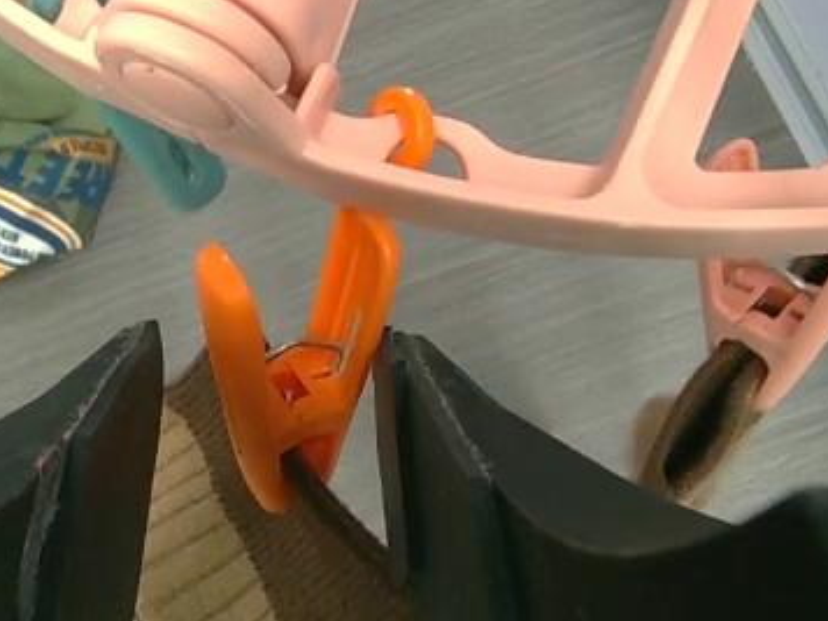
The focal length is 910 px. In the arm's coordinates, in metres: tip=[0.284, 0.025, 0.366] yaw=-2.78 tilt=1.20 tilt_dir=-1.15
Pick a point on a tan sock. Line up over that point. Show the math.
Tan sock: pixel (270, 615)
Where the gripper would land: (270, 358)
Offset right in the image ~ -0.005 m
Offset up in the image ~ -0.042 m
Image right, in the arm's axes = (cos(yaw), sin(yaw)) = (cos(-2.78), sin(-2.78)) = (-0.935, -0.354)
Image up, in the arm's axes = (-sin(yaw), cos(yaw)) = (0.354, -0.935)
Move = offset right * image right + offset up * image up = -0.005 * (-0.935, -0.354) + (-0.042) * (0.354, -0.935) = (-0.010, 0.041) m
Goal = tip + move = (0.284, 0.025) + (-0.010, 0.041) = (0.274, 0.066) m
Distance to move = sqrt((-0.010)**2 + 0.041**2) = 0.042 m
Lined up before moving (within 0.02 m)? 0.042 >= 0.02, so no
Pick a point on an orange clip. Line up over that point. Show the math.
Orange clip: pixel (301, 412)
Where the gripper would land: (270, 358)
Offset right in the image ~ 0.005 m
Offset up in the image ~ -0.009 m
Image right, in the arm's axes = (cos(yaw), sin(yaw)) = (cos(-2.78), sin(-2.78)) = (-0.935, -0.354)
Image up, in the arm's axes = (-sin(yaw), cos(yaw)) = (0.354, -0.935)
Move = offset right * image right + offset up * image up = 0.005 * (-0.935, -0.354) + (-0.009) * (0.354, -0.935) = (-0.008, 0.007) m
Goal = tip + move = (0.284, 0.025) + (-0.008, 0.007) = (0.276, 0.032) m
Distance to move = sqrt((-0.008)**2 + 0.007**2) = 0.011 m
Lined up before moving (within 0.02 m)? 0.011 < 0.02, so yes
